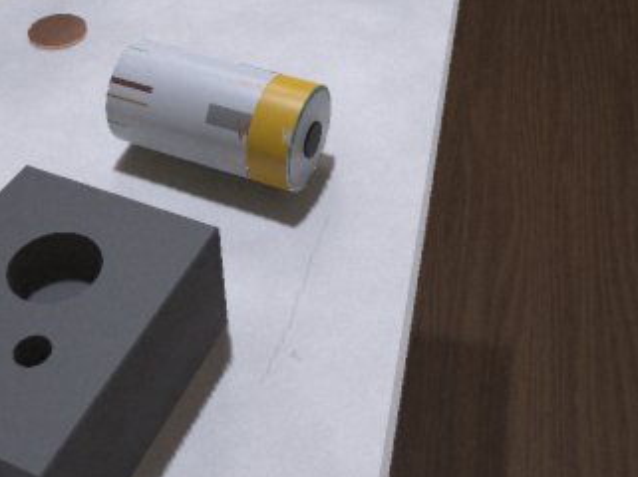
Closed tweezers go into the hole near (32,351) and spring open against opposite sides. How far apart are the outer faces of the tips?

0.3 in.

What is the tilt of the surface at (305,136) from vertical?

4 degrees.

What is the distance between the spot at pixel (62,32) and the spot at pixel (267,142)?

4.9 in.

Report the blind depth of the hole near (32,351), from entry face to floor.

0.3 in.

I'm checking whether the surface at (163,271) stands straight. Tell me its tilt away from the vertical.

90 degrees.

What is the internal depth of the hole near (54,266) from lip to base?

0.5 in.

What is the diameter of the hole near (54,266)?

0.8 in.

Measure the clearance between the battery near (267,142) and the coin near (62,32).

2.1 in.

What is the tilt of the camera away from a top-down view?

43 degrees.

